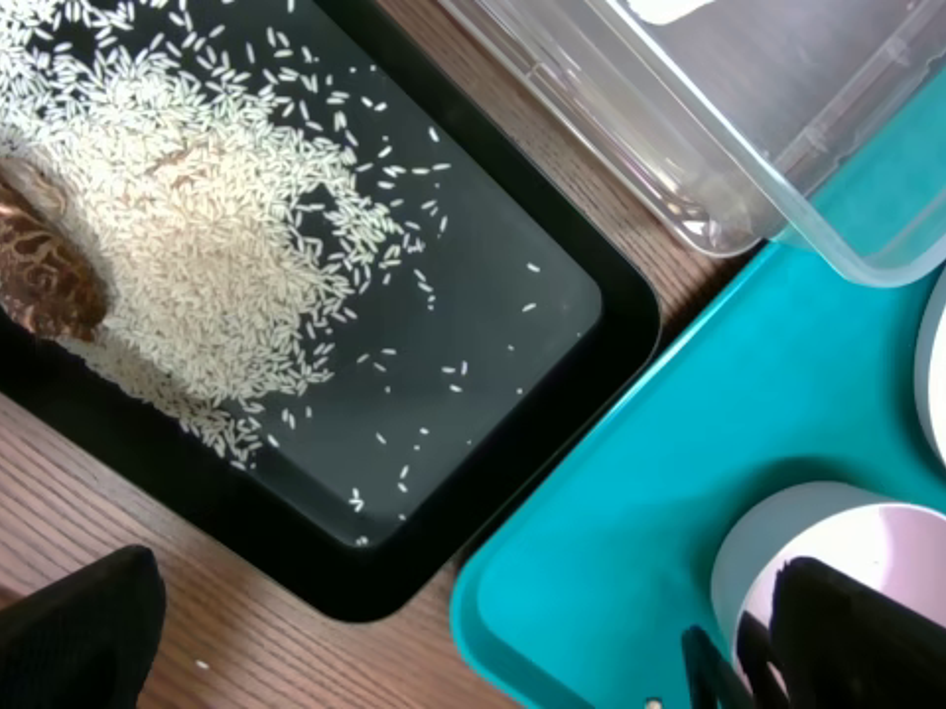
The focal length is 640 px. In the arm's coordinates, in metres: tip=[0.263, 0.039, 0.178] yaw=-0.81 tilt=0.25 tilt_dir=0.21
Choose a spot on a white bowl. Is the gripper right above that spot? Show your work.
White bowl: pixel (895, 544)
Spot straight below the gripper: (412, 329)
Error right in the picture ≈ 0.233 m
Error up in the picture ≈ -0.106 m
Picture right, in the arm's axes = (cos(yaw), sin(yaw)) = (cos(-0.81), sin(-0.81)) = (0.689, -0.724)
Picture up, in the arm's axes = (-sin(yaw), cos(yaw)) = (0.724, 0.689)
Move = error right × picture right + error up × picture up = 0.233 × (0.689, -0.724) + (-0.106) × (0.724, 0.689) = (0.084, -0.242) m
Goal = tip + move = (0.263, 0.039) + (0.084, -0.242) = (0.347, -0.203) m
Length of the move = √(0.084² + (-0.242)²) = 0.256 m
Lined up (within 0.02 m)? 0.256 ≥ 0.02, so no
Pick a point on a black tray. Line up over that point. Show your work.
Black tray: pixel (558, 353)
Spot straight below the gripper: (412, 329)
Error right in the picture ≈ 0.064 m
Error up in the picture ≈ -0.011 m
Picture right, in the arm's axes = (cos(yaw), sin(yaw)) = (cos(-0.81), sin(-0.81)) = (0.689, -0.724)
Picture up, in the arm's axes = (-sin(yaw), cos(yaw)) = (0.724, 0.689)
Move = error right × picture right + error up × picture up = 0.064 × (0.689, -0.724) + (-0.011) × (0.724, 0.689) = (0.036, -0.054) m
Goal = tip + move = (0.263, 0.039) + (0.036, -0.054) = (0.299, -0.015) m
Length of the move = √(0.036² + (-0.054)²) = 0.065 m
Already lined up (within 0.02 m)? 0.065 ≥ 0.02, so no
